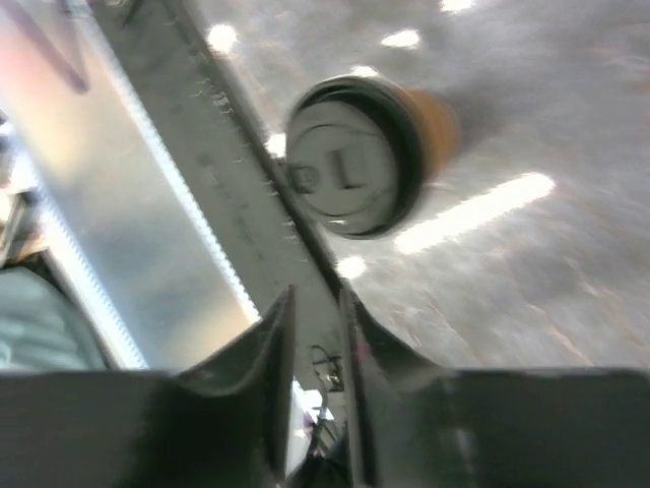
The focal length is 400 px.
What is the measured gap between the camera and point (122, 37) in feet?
1.398

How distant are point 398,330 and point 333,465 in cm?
13.8

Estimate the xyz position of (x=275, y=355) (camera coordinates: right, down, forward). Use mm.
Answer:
(-11, 24, 88)

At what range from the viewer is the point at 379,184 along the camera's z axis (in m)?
0.196

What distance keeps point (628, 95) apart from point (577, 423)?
0.255 metres

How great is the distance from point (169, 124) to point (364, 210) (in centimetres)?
31.6

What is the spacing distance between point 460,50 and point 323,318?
0.879 feet

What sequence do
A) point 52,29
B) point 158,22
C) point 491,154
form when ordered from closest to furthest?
point 491,154, point 158,22, point 52,29

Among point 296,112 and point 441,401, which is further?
point 296,112

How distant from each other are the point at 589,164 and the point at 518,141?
0.043 meters

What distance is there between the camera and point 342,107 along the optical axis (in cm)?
19.1

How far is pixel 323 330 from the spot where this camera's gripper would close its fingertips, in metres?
0.273

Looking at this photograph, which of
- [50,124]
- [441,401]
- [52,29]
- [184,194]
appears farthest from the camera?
[50,124]

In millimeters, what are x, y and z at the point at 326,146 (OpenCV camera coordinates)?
(2, -51, 206)

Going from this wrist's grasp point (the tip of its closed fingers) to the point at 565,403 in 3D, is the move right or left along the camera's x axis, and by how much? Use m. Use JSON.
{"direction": "right", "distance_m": 0.022}

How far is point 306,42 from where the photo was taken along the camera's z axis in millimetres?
312

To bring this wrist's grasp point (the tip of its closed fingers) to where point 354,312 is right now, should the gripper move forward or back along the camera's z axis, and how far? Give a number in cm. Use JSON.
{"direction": "back", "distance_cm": 3.1}

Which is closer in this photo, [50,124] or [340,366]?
[340,366]

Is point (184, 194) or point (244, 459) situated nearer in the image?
point (244, 459)

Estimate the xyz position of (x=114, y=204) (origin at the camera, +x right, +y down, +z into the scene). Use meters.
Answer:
(-0.297, -0.057, 0.561)

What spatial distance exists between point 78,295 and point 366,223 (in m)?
0.742

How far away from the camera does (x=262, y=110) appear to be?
360 mm

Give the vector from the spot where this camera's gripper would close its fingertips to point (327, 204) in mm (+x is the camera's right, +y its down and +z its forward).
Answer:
(4, -43, 71)

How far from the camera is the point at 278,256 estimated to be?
1.350 ft

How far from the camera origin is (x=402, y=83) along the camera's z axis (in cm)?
28.2

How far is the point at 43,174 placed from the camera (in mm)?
658

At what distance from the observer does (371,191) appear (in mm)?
201
